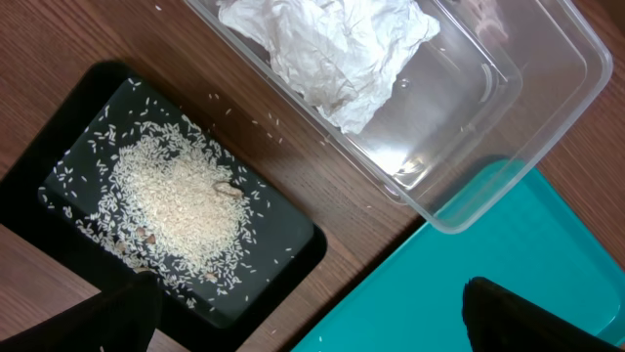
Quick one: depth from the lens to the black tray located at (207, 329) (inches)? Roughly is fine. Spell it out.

fourteen inches

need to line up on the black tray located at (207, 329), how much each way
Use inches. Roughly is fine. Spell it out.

left by five inches / down by ten inches

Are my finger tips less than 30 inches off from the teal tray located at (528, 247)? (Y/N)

Y

